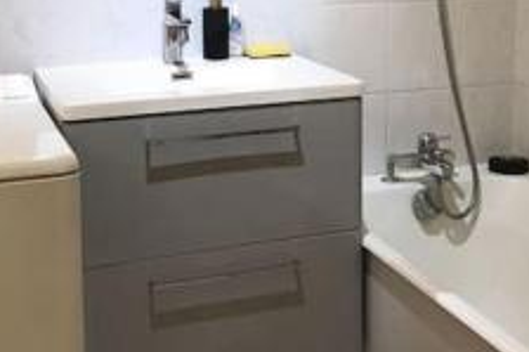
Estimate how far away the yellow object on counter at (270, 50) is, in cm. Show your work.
Opposite edges: (242, 51), (291, 51)
Physical span ≈ 11.8 cm
Apparent span = 291 - 242 = 49 px
Focal length ≈ 980 px
Distance from the camera = focal length × physical span / apparent span = 980 × 11.8 / 49 = 236.0 cm
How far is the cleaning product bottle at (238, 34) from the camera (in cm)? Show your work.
Opposite edges: (236, 5), (238, 56)
Physical span ≈ 12.4 cm
Apparent span = √((238 - 236)² + (56 - 5)²) = 51 px
Distance from the camera = focal length × physical span / apparent span = 980 × 12.4 / 51 = 238.3 cm
